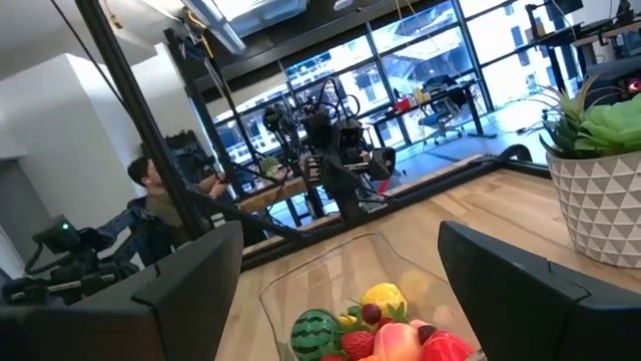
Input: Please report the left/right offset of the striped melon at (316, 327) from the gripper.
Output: left by 1.3 centimeters
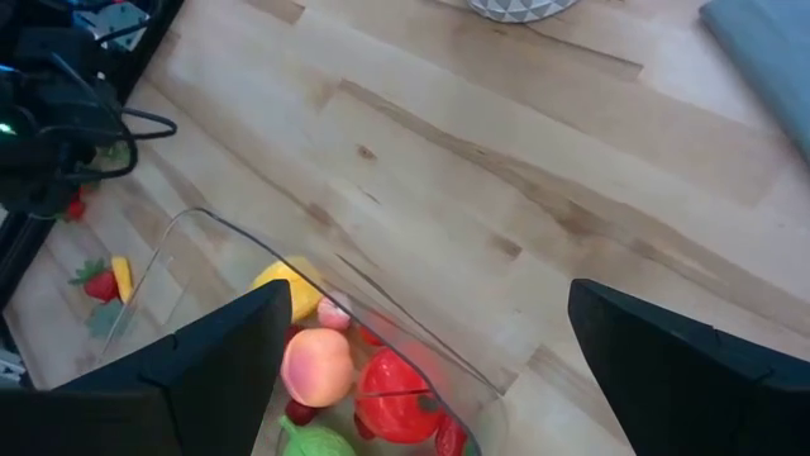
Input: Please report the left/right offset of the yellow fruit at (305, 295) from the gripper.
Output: left by 8.3 centimeters
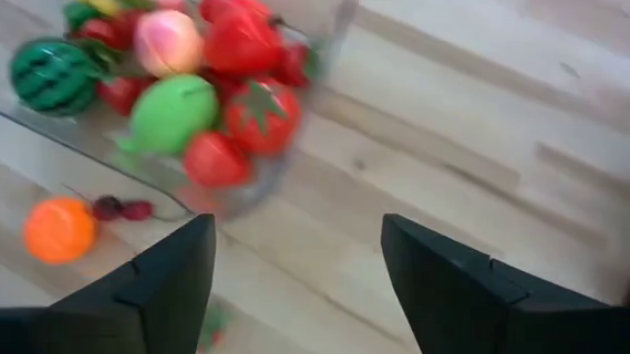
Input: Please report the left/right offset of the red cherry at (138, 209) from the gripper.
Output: left by 11.8 centimeters
